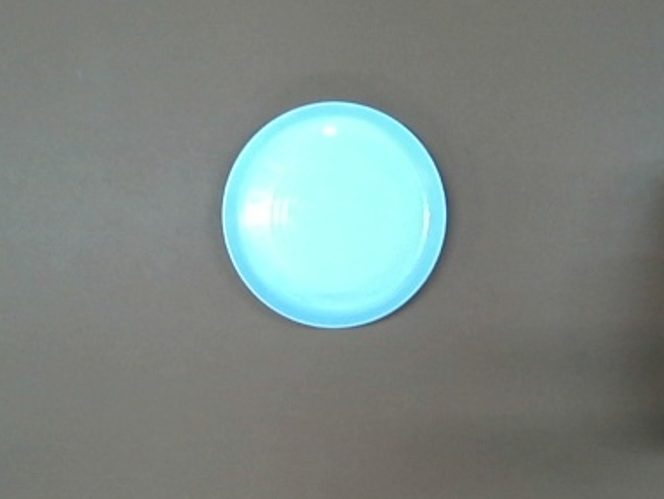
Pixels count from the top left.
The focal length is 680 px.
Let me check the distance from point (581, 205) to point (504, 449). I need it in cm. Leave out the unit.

22.1

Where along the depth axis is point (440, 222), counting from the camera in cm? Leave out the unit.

56.4

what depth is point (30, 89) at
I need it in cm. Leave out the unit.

60.4

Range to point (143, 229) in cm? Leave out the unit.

59.6

